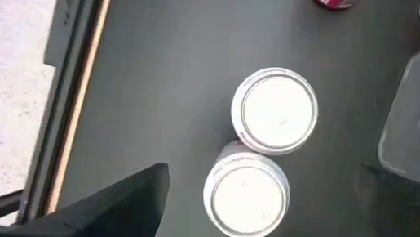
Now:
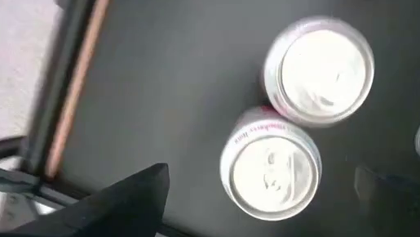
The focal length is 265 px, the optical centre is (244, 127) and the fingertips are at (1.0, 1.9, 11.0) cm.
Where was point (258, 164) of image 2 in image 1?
[235, 192]
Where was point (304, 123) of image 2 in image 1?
[268, 153]
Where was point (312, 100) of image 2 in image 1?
[271, 134]
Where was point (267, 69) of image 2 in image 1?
[233, 111]
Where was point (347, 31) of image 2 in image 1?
[293, 76]
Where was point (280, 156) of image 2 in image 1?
[251, 184]
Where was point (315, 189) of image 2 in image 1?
[284, 207]
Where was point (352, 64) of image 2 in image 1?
[299, 106]
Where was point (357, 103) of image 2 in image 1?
[308, 132]
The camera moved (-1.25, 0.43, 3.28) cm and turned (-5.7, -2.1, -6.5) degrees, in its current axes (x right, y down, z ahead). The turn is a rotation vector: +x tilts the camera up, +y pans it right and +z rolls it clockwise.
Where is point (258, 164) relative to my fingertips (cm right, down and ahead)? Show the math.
In image 1: (235, 192)
Lens distortion: small
Corrected for the turn = (235, 192) rotated by (5.7, 2.1, 6.5) degrees = (239, 164)
Parallax in x = 239 − 258 = -19 px
Pixels from centre = 239 − 244 = -5 px
Depth = (focal length × move right − pixels from centre × move ahead) / parallax = (265 × (-1.25) − (-5) × 3.28) / (-19) = (-331.25 − (-16.4)) / (-19) = -314.85 / (-19) = 16.6 cm
Right of the camera = (x − centre x) × depth / focal length = (258 − 244) × 16.6 / 265 = 0.9 cm
Down from the camera = (y − centre y) × depth / focal length = (164 − 127) × 16.6 / 265 = 2.3 cm
Offset = (right, down, depth) − fingertips = (0.9, 2.3, 16.6) − (1.0, 1.9, 11.0) = (-0.1, 0.4, 5.6) cm
If I closed now, would that point be between the fingertips? no
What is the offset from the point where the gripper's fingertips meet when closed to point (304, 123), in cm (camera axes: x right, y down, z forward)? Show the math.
In image 1: (268, 153)
Lens distortion: small
Corrected for the turn = (268, 153) rotated by (5.7, 2.1, 6.5) degrees = (276, 130)
Parallax in x = 276 − 304 = -28 px
Pixels from centre = 276 − 244 = 32 px
Depth = (focal length × move right − pixels from centre × move ahead) / parallax = (265 × (-1.25) − 32 × 3.28) / (-28) = (-331.25 − 104.96) / (-28) = -436.21 / (-28) = 15.6 cm
Right of the camera = (x − centre x) × depth / focal length = (304 − 244) × 15.6 / 265 = 3.5 cm
Down from the camera = (y − centre y) × depth / focal length = (123 − 127) × 15.6 / 265 = -0.2 cm
Offset = (right, down, depth) − fingertips = (3.5, -0.2, 15.6) − (1.0, 1.9, 11.0) = (2.5, -2.1, 4.6) cm
If I closed now, would that point be between the fingertips? no
